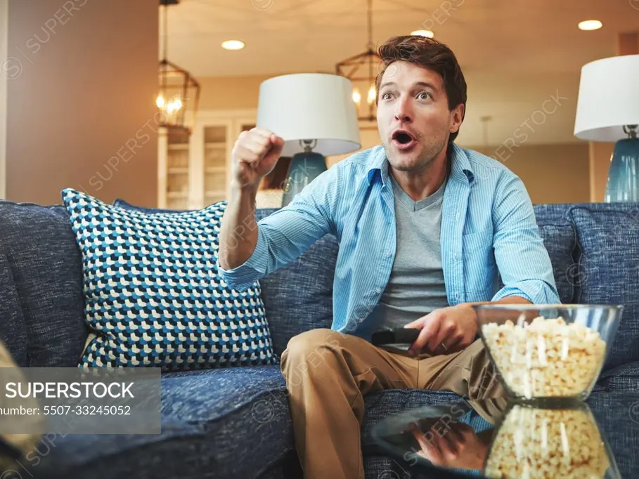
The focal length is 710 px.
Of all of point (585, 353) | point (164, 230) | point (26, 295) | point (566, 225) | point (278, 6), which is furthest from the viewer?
point (278, 6)

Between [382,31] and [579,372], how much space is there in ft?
17.0

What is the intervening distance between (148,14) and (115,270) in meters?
2.58

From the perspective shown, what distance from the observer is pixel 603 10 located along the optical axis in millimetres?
5272

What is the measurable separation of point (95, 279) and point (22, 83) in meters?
1.27

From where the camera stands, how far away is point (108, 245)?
1601 mm

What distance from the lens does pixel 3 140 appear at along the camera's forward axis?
238 centimetres

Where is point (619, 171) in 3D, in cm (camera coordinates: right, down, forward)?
(109, -25, 258)

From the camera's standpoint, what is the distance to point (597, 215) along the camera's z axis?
202 cm

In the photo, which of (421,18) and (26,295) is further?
(421,18)

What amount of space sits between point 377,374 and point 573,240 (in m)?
0.88

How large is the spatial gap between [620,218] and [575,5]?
3711 millimetres

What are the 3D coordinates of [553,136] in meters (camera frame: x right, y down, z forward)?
(3.26, -1.44, 9.91)

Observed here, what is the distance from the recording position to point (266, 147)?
1.25 meters

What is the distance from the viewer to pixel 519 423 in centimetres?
91

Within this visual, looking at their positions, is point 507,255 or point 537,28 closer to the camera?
point 507,255

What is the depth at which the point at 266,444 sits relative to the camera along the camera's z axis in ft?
3.75

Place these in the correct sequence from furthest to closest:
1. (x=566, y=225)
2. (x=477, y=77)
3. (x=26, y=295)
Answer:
(x=477, y=77), (x=566, y=225), (x=26, y=295)

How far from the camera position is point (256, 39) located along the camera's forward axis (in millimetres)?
5946

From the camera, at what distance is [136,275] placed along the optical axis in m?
1.59

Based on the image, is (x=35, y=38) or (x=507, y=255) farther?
(x=35, y=38)

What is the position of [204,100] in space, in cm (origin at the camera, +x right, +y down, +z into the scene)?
(-116, -140, 715)

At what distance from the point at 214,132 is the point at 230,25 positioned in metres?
1.67
